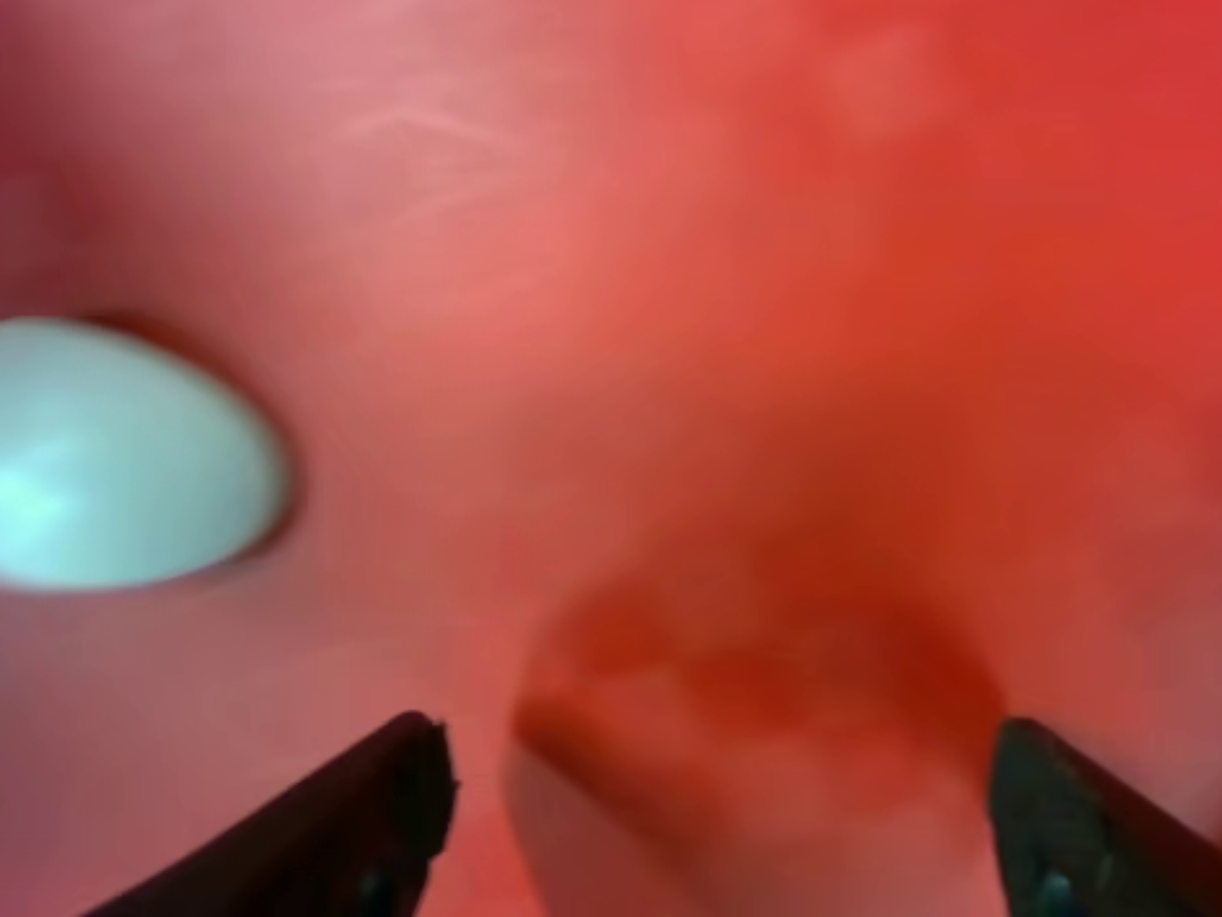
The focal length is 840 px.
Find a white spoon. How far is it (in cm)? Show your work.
Location: (86, 462)
Endpoints: (90, 327), (90, 589)
Size in the image = 589 - 327 = 262 px
Actual size ≈ 3.3 cm
Depth = focal length × actual size / size in the image = 840 × 3.3 / 262 = 10.6 cm
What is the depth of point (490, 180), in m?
0.10
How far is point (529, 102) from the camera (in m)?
0.10
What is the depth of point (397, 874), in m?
0.08
